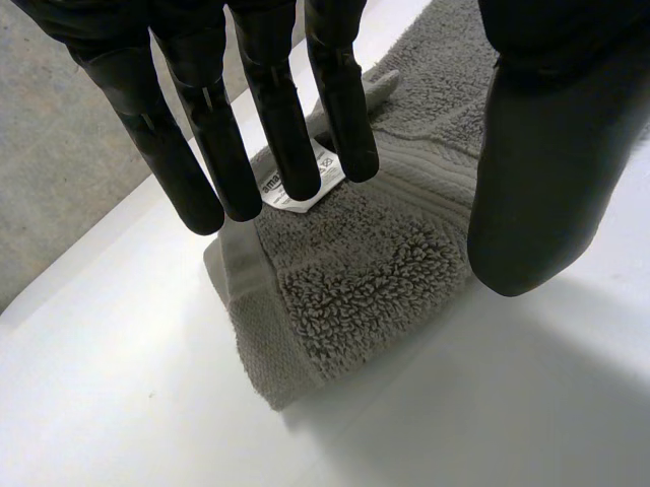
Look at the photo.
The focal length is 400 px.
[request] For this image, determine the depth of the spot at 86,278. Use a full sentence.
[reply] In camera coordinates, the spot at 86,278 has a depth of 39.8 cm.
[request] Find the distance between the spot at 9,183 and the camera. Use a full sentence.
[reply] Measured from the camera, the spot at 9,183 is 50.6 cm away.
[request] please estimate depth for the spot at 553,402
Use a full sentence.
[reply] In this image, the depth of the spot at 553,402 is roughly 11.3 cm.
